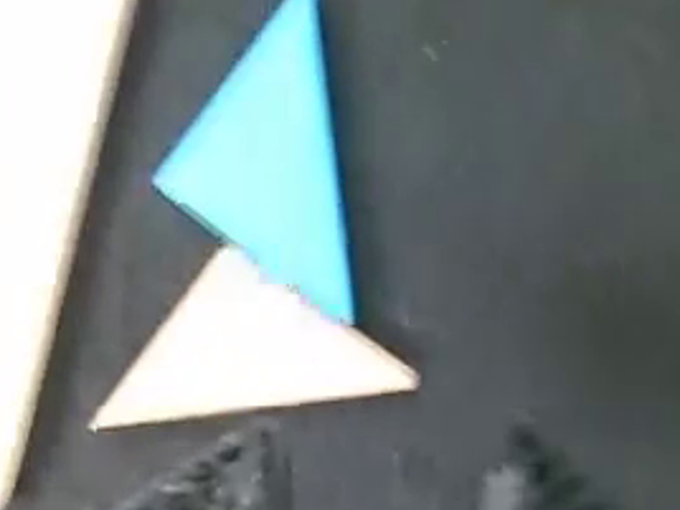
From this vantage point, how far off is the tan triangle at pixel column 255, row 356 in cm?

17.0

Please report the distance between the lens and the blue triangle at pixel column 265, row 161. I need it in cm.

16.5

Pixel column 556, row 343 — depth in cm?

17.9

